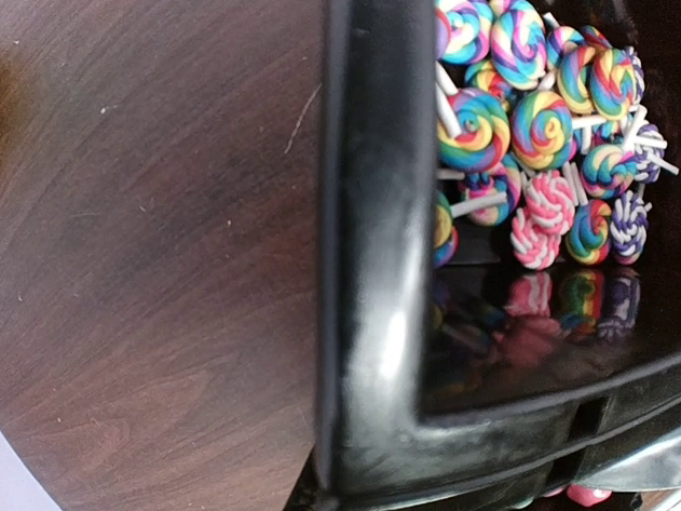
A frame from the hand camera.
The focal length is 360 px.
The distance between the lens and point (201, 26) is 13 cm.
The extra depth of point (248, 435) over point (273, 58) is 3 cm.
Relative to the camera, point (174, 273) sits at a depth of 15 cm.
Point (286, 155) sits 14 cm from the camera.
Point (97, 41) and point (248, 435) are 22 cm apart.
